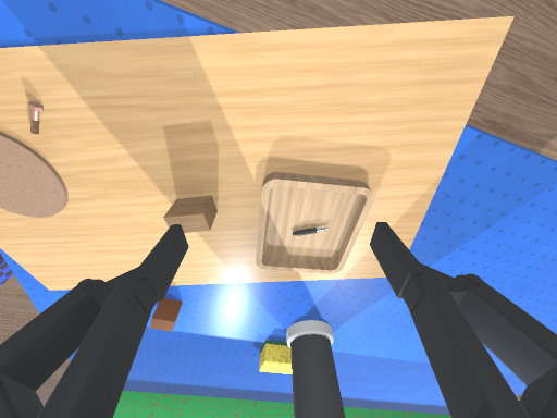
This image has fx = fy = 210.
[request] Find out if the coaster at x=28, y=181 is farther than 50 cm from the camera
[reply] Nope.
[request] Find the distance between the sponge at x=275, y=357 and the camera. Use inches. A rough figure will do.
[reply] 16 in.
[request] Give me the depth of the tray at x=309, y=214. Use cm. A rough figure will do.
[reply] 24 cm.
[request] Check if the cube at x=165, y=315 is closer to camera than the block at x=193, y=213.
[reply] Nope.
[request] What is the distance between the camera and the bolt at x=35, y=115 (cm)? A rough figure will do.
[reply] 17 cm.
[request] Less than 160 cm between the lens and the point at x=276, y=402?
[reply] Yep.
